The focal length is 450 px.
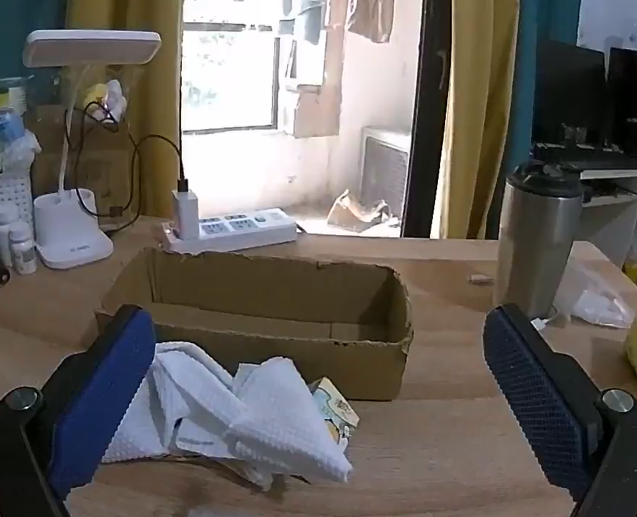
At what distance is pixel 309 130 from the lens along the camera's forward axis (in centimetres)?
265.1

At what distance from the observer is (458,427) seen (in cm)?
33.0

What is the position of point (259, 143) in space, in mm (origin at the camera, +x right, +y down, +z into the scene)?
(-351, -675, 2545)

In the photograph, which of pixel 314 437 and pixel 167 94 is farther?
pixel 167 94

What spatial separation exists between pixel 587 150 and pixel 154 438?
1659 mm

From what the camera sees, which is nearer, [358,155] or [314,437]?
[314,437]

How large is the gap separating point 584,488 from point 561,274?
1.409 feet

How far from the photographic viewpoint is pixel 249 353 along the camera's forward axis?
334mm

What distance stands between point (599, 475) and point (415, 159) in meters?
1.417

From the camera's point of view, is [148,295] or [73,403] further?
[148,295]

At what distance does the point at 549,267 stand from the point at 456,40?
76.0 cm

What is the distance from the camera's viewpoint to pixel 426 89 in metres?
1.285

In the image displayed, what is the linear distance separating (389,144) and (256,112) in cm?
81.9

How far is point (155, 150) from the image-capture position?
28.36 inches

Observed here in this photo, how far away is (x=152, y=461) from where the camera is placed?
285 millimetres

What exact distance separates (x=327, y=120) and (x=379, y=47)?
955 millimetres

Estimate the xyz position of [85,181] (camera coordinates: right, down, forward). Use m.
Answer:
(-0.349, -0.104, 0.594)

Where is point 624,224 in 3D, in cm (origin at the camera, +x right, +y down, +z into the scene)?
(115.5, -7.8, 139.5)

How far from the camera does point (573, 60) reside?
1.381 metres

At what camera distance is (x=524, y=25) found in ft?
3.214

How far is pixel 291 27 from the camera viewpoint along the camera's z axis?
163.6 centimetres

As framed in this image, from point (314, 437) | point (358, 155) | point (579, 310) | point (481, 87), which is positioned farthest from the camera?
point (358, 155)

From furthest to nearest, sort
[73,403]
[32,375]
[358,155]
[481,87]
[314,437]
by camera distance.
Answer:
[358,155] > [481,87] > [32,375] > [314,437] > [73,403]
